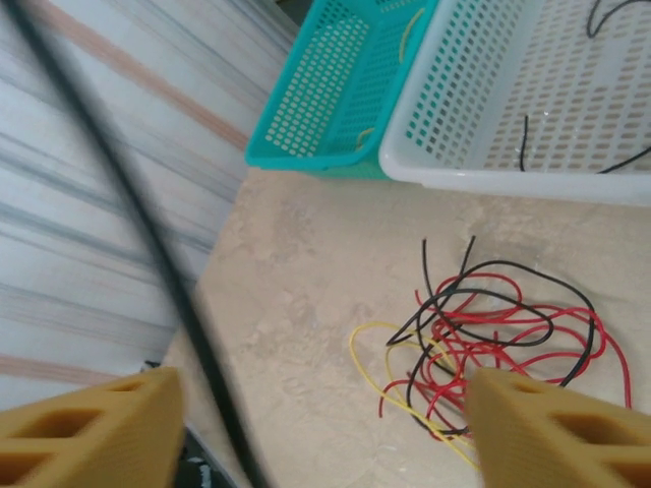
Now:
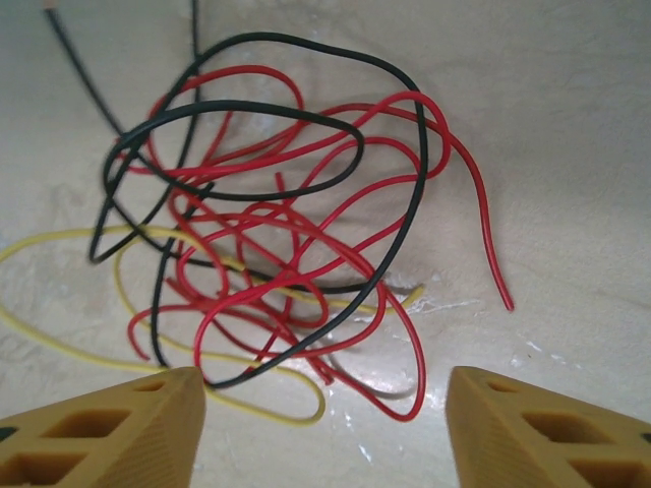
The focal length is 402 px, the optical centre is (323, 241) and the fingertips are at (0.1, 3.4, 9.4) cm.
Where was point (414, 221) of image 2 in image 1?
[577, 379]
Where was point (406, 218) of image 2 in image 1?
[570, 373]
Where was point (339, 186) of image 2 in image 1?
[533, 347]
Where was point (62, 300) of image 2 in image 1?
[337, 367]
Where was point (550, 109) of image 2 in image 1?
out of view
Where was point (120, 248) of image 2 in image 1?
[401, 341]
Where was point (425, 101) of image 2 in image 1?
[592, 315]
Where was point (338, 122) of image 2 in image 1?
[540, 313]
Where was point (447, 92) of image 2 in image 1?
[613, 314]
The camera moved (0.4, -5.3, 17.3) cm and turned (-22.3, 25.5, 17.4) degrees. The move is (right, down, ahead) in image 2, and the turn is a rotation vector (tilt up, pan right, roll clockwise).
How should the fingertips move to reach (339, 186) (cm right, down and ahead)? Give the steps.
Match in image 1: (533, 347)
Lens distortion: small, but there's too little parallax to triangulate reliably
Estimated depth ≈ 19.0 cm
Right of the camera = (x - centre x) · depth / focal length = (339 - 323) · 19.0 / 402 = 0.8 cm
Down from the camera = (y - centre y) · depth / focal length = (186 - 241) · 19.0 / 402 = -2.6 cm
From the fingertips = (right, down, depth) - fingertips = (0.8, -2.6, 19.0) - (0.1, 3.4, 9.4) = (0.7, -6.0, 9.6) cm
If I closed now, would that point be between the fingertips? no
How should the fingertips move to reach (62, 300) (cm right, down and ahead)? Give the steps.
Match in image 1: (337, 367)
Lens distortion: small
Without the rotation = (337, 367) rotated by (22.3, -25.5, -17.4) degrees = (168, 228)
Shift in x = 168 - 62 = 106 px
Pixels from centre = 168 - 323 = -155 px
Depth = (focal length · move right - pixels from centre · move ahead) / shift = (402 · 0.4 - (-155) · 17.3) / 106 = (160.8 - (-2681.5)) / 106 = 2842.3 / 106 = 26.8 cm
Right of the camera ≈ -17.6 cm
Down from the camera ≈ 4.0 cm
From the fingertips = (right, down, depth) - fingertips = (-17.6, 4.0, 26.8) - (0.1, 3.4, 9.4) = (-17.7, 0.6, 17.4) cm
If I closed now, would that point be between the fingertips? no
